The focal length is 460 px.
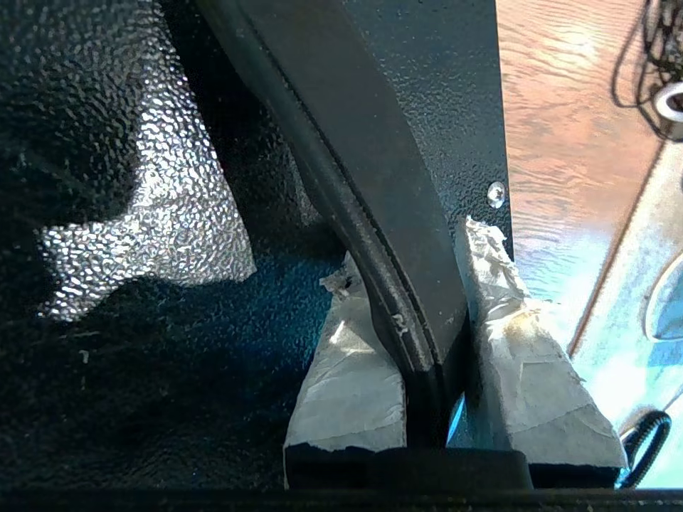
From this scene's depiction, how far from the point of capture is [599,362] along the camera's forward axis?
0.773 metres

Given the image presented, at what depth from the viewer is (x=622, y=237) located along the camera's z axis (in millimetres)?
669

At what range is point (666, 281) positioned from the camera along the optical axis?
2.506ft

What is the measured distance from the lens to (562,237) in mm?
618

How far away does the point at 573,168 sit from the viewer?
0.581m

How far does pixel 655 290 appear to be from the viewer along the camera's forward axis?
761mm

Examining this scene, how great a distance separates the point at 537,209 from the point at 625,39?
0.236m

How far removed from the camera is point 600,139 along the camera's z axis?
581mm

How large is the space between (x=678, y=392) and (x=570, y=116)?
0.786 metres

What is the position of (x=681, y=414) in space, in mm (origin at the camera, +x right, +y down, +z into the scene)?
(801, 374, 997)

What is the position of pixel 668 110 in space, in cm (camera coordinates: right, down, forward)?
(45.6, -20.4, 59.3)

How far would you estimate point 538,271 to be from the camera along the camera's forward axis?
0.621 meters

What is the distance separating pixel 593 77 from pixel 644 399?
0.713 meters

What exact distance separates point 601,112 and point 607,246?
0.210m

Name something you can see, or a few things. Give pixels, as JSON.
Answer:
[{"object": "case", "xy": [107, 213]}]
